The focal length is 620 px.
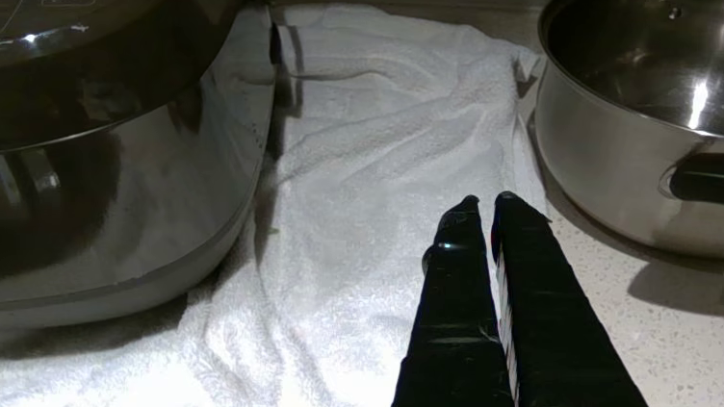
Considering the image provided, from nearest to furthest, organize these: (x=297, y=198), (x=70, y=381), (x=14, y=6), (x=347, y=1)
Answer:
(x=14, y=6)
(x=70, y=381)
(x=297, y=198)
(x=347, y=1)

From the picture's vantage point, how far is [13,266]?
294 mm

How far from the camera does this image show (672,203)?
1.025 ft

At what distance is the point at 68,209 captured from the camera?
282mm

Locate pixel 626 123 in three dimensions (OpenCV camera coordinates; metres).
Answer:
(0.135, -0.041, 0.305)

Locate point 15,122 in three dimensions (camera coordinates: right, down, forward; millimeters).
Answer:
(-128, -30, 254)

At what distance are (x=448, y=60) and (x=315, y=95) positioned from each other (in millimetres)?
112

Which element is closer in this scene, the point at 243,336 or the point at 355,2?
the point at 243,336

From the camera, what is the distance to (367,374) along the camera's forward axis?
0.307 meters

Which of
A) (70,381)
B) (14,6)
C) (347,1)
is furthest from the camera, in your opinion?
(347,1)

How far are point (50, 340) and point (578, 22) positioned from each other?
373 millimetres

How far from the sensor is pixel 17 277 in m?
0.298

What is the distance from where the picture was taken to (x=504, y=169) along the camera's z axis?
16.34 inches

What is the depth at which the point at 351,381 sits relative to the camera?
305mm

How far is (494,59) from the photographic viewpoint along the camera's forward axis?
49.1cm

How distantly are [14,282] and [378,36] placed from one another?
1.148 ft

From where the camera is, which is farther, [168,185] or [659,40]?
[659,40]

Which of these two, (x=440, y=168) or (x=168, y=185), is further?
(x=440, y=168)

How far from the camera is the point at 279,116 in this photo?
48.5 cm

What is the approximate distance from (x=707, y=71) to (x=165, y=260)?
1.266ft

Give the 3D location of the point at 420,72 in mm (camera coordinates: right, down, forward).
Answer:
(48, -105, 504)

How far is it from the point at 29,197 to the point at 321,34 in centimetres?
33.7

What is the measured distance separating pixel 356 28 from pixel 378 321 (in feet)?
1.026
